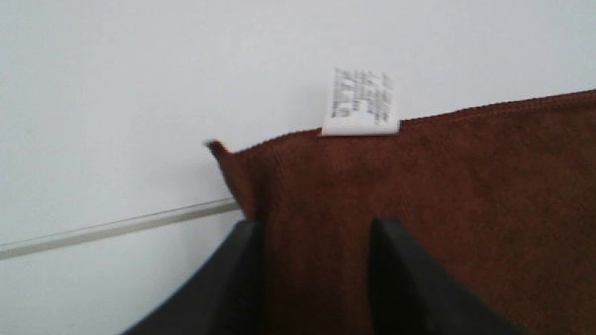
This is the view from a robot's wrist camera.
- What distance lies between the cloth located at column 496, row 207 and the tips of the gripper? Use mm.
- 83 millimetres
